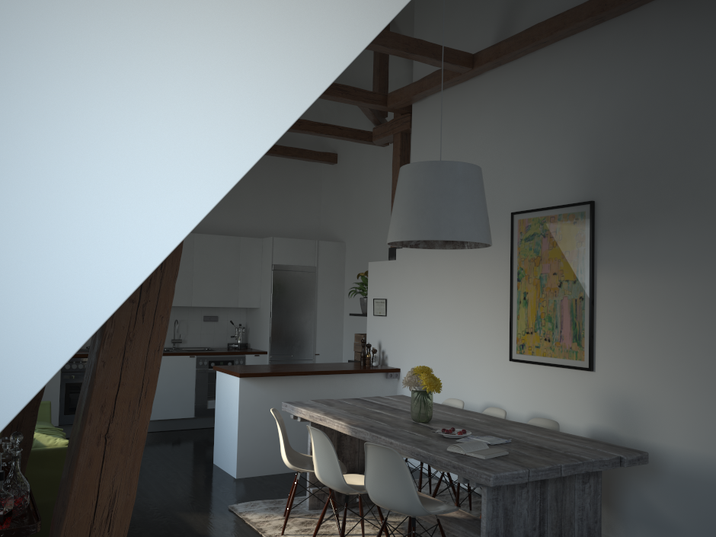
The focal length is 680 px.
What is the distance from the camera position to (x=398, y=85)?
8.16 metres

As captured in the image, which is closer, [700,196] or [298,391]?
[700,196]

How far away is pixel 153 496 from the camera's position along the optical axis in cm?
527

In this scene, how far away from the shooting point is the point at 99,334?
1653 mm

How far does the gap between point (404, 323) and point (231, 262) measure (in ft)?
9.41

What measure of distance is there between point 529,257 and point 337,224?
4.48 m

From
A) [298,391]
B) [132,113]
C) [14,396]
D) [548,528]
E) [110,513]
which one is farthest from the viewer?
[298,391]

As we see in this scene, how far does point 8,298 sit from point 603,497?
439 centimetres

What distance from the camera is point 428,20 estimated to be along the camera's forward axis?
6.57 meters

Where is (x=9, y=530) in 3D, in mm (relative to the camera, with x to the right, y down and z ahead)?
(-1220, 918, 2356)

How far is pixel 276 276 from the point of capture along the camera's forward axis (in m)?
8.54

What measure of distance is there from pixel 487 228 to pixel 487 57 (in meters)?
1.80

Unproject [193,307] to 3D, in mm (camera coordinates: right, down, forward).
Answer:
(-2144, 505, 8775)

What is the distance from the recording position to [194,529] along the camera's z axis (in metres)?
4.54

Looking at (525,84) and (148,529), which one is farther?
(525,84)

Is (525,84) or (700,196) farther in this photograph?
(525,84)

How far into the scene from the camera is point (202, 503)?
16.8ft

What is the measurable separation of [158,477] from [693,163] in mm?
4815

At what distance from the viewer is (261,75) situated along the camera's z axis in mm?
1252

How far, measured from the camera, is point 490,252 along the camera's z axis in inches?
221

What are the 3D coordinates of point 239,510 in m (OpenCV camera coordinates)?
(-0.87, 1.78, 4.95)

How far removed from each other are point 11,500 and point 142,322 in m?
1.27

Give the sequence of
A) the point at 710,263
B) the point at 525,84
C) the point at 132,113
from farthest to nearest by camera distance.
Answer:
1. the point at 525,84
2. the point at 710,263
3. the point at 132,113
